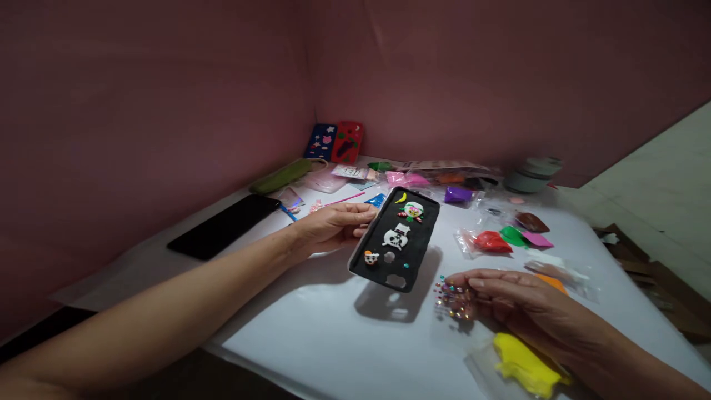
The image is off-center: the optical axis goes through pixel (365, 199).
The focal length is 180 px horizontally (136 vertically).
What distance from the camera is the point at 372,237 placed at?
205 millimetres

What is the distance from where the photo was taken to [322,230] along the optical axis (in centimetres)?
20.0

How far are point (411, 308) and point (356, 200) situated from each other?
0.249 m

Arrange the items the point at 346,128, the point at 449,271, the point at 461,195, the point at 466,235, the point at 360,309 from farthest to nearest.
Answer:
the point at 346,128 → the point at 461,195 → the point at 466,235 → the point at 449,271 → the point at 360,309

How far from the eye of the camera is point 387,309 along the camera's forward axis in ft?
0.672

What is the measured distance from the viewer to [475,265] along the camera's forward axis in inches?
10.34

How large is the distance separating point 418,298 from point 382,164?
1.156 feet

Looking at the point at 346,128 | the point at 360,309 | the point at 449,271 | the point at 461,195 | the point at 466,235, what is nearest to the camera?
the point at 360,309

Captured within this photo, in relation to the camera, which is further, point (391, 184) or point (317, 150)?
point (317, 150)

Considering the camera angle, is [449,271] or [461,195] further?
[461,195]

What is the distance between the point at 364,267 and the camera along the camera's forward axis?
18.8cm

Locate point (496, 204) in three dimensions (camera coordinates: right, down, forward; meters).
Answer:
(0.293, 0.014, 0.393)

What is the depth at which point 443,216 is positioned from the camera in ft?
1.169

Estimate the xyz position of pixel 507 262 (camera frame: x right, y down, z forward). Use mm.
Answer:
(221, 128, 273)

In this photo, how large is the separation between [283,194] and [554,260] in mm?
490

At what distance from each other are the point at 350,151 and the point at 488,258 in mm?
461

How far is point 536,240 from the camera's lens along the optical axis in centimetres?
29.1

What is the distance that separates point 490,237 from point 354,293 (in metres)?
0.242

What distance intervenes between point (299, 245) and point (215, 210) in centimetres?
22.6

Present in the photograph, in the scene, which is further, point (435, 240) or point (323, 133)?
point (323, 133)

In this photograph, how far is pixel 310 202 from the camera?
367mm

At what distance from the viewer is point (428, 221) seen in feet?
0.755

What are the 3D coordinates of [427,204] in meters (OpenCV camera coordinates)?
(0.087, 0.009, 0.244)
